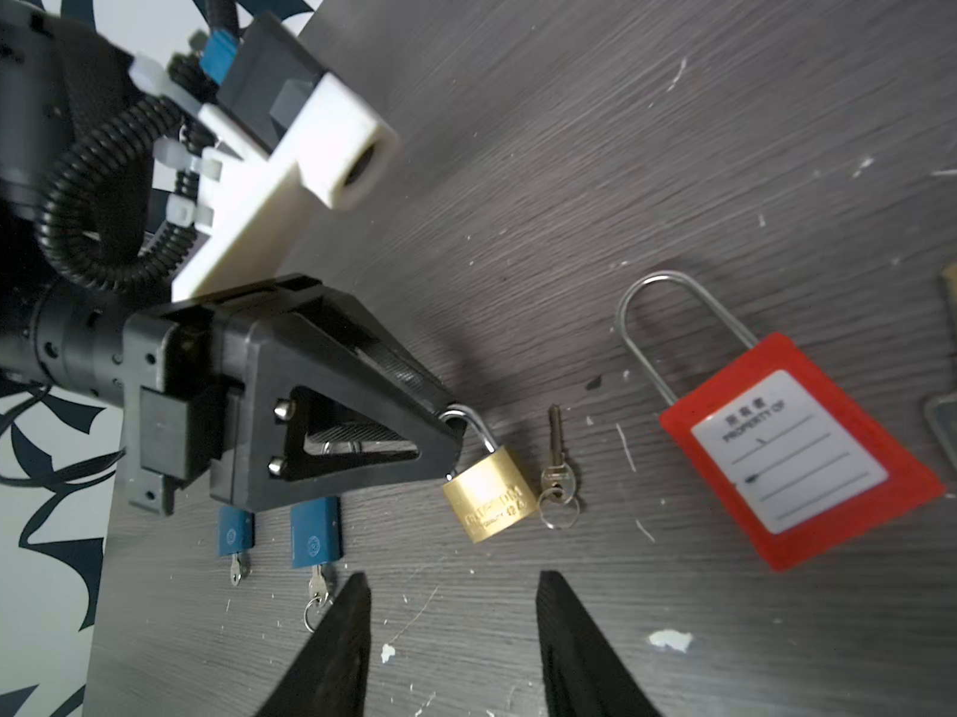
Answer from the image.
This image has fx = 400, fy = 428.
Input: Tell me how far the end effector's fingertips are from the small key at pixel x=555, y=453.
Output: Distance from the claw tips to the small key at pixel x=555, y=453 is estimated at 8.0 centimetres.
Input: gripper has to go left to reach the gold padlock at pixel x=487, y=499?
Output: no
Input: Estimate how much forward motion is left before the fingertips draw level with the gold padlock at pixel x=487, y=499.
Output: Ignoring sideways offset, the gold padlock at pixel x=487, y=499 is ahead of the fingertips along the gripper's pointing direction by 6.0 centimetres.
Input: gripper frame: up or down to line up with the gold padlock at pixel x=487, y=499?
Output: For pointing at the gold padlock at pixel x=487, y=499, the required vertical shift in the gripper's own frame is down.
